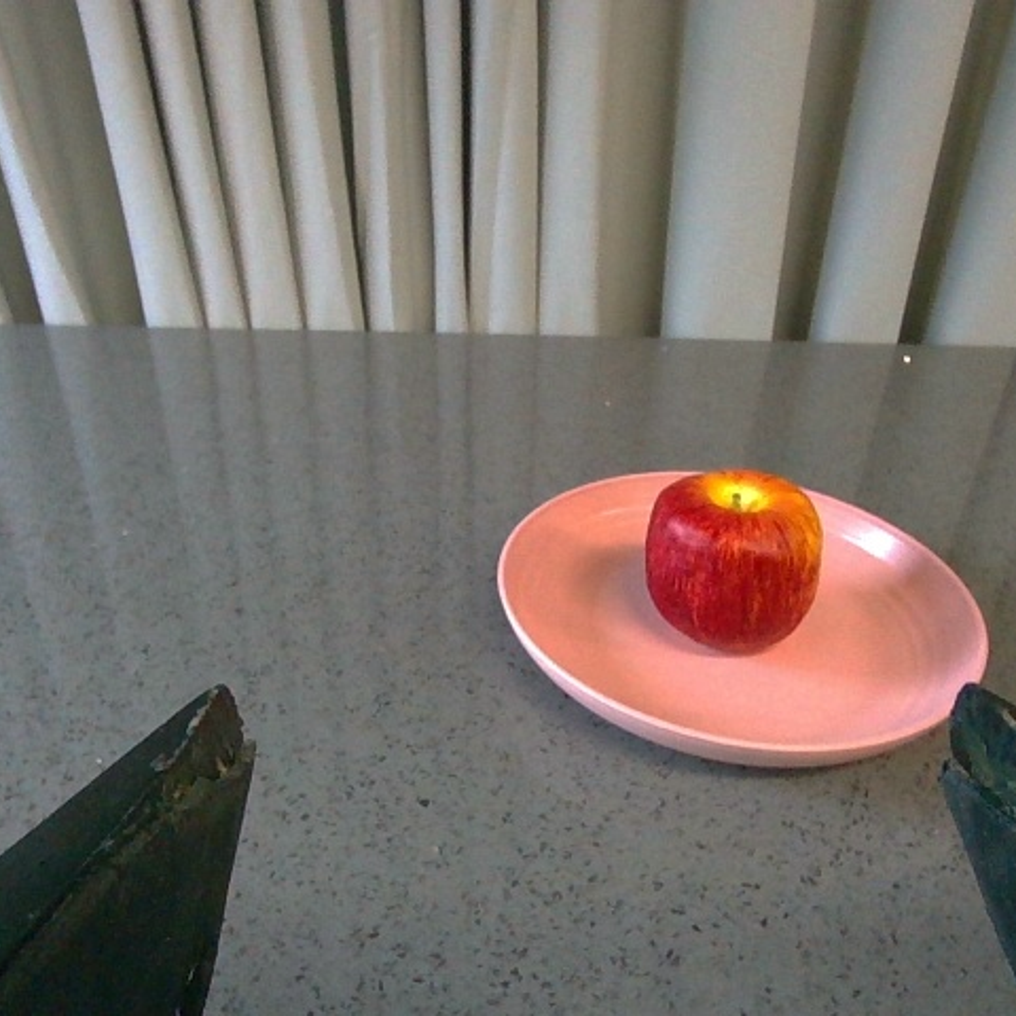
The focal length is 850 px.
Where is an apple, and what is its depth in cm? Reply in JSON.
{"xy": [733, 534], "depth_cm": 31.1}
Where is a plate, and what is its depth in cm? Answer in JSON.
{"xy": [871, 672], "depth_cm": 33.6}
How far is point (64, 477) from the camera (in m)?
0.49
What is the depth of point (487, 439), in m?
0.55
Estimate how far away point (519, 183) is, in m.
0.66
